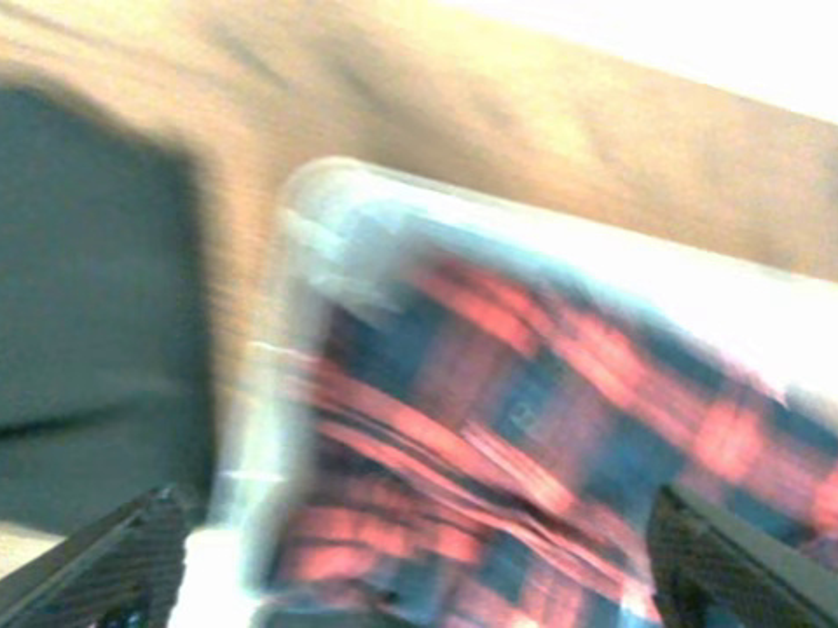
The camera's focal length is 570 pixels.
**Question:** Because of the black garment at (28, 403), which side of the frame is the safe lane, right or left?
**Answer:** Right

**Question:** With the least rotation, the arm should get the black garment at (28, 403) off the edge of the image. Should the camera yaw right or left?
**Answer:** Right

